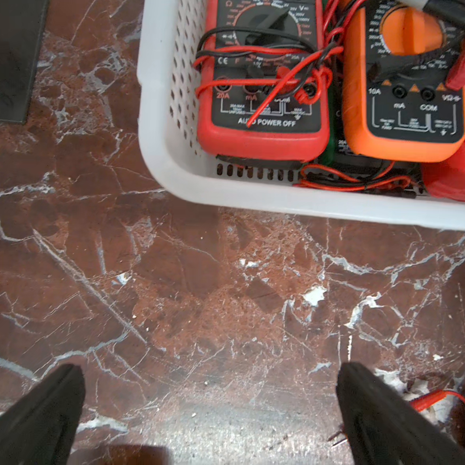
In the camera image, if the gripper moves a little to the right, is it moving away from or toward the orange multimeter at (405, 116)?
toward
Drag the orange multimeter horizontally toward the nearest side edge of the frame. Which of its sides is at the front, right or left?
right
